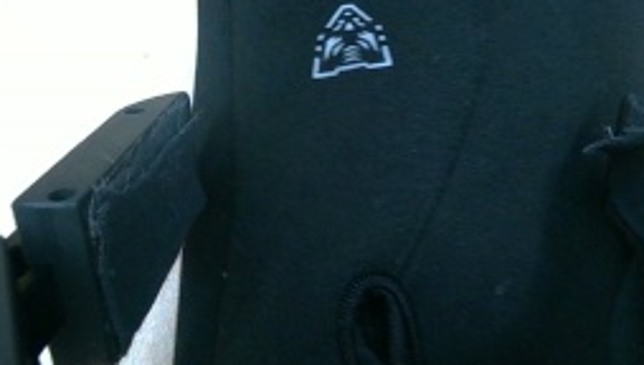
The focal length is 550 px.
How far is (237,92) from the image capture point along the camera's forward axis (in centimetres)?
11.1

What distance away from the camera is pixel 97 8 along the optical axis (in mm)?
131

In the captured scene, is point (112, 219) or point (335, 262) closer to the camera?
point (112, 219)

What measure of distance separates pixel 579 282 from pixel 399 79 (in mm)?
51

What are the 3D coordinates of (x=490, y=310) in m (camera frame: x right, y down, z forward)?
(0.030, 0.022, 0.097)

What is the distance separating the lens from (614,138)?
9.8 cm

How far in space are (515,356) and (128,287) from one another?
0.064m

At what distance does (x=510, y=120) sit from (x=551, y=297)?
0.111 feet

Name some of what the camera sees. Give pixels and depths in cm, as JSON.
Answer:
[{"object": "black glove", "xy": [437, 148], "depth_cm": 10.4}]

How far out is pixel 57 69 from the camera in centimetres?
12.7

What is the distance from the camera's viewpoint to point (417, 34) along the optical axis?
4.40 inches

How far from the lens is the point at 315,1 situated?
115 millimetres

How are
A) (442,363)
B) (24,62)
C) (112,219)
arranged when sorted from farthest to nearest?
(24,62) → (442,363) → (112,219)

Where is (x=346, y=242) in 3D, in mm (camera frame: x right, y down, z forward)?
(5, 11, 100)

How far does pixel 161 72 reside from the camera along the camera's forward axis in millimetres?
125

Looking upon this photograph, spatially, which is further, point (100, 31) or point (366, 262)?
point (100, 31)

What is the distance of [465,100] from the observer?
10.6 cm
